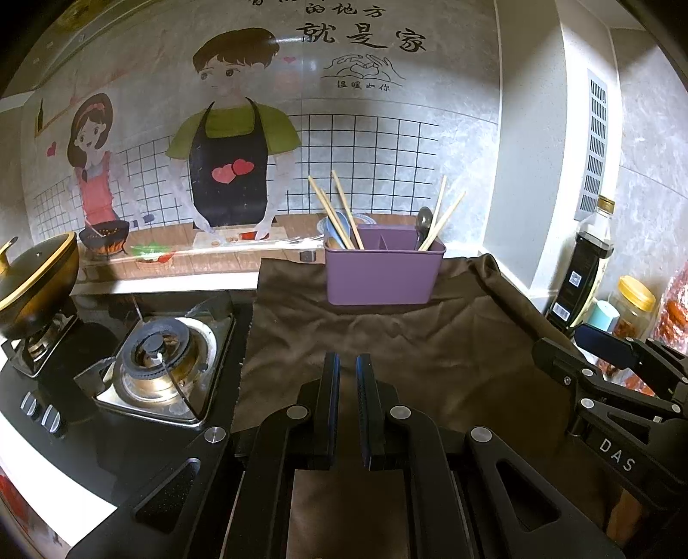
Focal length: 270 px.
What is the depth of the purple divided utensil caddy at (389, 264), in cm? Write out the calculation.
Physical size: about 17.9 cm
Endpoints: (326, 264), (440, 264)
Size in pixels = 440 - 326 = 114 px
Depth = focal length * physical size / size in pixels = 270 * 17.9 / 114 = 42.4 cm
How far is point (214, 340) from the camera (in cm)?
34.6
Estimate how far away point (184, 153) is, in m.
0.39
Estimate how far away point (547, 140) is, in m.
0.29
